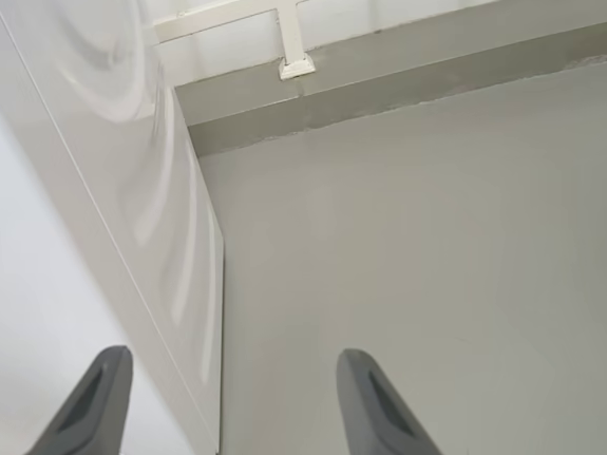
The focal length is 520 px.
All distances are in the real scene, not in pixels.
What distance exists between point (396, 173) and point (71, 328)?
0.640 metres

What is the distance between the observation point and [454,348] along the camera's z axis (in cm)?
57.8

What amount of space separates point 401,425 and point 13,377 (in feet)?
1.164

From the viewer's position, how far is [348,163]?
36.75 inches

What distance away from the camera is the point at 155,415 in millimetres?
389

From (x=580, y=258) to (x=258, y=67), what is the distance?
0.729 metres

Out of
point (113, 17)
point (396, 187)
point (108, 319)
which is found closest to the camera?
point (108, 319)

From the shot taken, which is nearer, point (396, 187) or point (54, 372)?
point (54, 372)

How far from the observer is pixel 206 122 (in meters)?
1.006

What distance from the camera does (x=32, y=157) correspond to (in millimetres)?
266

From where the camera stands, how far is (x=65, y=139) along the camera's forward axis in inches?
11.92

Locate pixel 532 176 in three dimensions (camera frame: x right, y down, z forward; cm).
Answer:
(31.5, -6.8, 79.8)

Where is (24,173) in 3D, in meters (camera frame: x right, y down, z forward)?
(-0.148, -0.030, 0.263)

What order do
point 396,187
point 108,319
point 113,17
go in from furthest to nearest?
1. point 396,187
2. point 113,17
3. point 108,319

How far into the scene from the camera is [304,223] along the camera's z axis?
816 millimetres

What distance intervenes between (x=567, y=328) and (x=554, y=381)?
7.1cm

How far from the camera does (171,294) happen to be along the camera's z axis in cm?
45.9

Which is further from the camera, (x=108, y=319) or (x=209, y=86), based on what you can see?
(x=209, y=86)

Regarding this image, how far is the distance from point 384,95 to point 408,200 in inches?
11.84

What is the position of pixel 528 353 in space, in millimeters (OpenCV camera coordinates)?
(224, 128, 559)

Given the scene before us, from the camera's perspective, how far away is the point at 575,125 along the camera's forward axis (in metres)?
0.884

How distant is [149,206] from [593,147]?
670 mm

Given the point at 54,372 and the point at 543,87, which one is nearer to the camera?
the point at 54,372
